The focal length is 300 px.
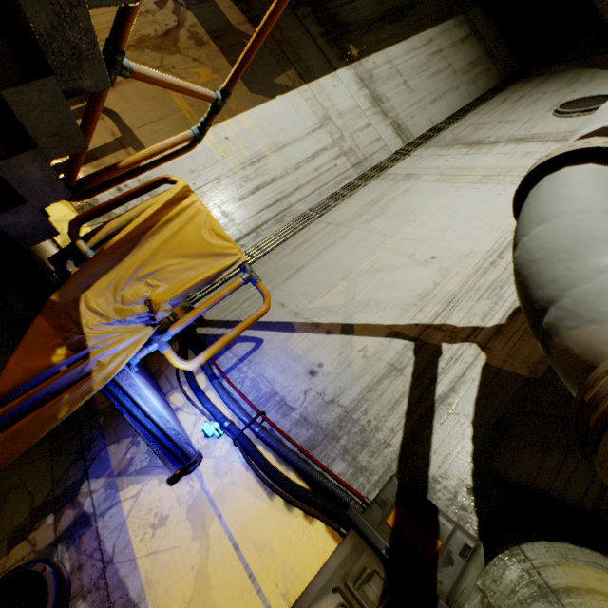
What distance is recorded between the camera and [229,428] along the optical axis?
2428mm

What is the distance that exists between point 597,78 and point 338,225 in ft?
21.8

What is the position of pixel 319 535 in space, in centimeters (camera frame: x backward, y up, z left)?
(-178, -136, -9)

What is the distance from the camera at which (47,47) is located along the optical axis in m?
1.31

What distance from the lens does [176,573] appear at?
186 centimetres

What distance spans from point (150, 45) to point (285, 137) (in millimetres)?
2546

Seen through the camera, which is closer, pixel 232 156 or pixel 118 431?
pixel 118 431

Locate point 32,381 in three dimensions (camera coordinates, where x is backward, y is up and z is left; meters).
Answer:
(-2.08, -0.53, 1.86)

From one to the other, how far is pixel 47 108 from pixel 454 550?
2804 millimetres

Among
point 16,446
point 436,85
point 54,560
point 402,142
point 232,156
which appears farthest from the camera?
point 436,85

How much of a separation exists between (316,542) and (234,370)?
1.65 meters

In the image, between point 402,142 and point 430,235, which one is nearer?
point 430,235

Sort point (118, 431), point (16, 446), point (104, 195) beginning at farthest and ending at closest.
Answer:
point (104, 195), point (118, 431), point (16, 446)

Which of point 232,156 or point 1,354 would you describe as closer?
point 1,354

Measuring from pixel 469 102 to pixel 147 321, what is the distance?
29.7 feet

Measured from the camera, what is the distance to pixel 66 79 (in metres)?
1.47

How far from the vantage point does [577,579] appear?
1415 millimetres

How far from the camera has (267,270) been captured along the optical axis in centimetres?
439

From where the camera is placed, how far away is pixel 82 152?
208cm

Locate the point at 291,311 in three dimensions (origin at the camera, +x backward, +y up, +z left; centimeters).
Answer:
(-349, -8, 15)

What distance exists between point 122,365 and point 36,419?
57 centimetres

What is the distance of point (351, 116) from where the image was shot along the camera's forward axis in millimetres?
6195

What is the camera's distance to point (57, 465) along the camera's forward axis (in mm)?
2801
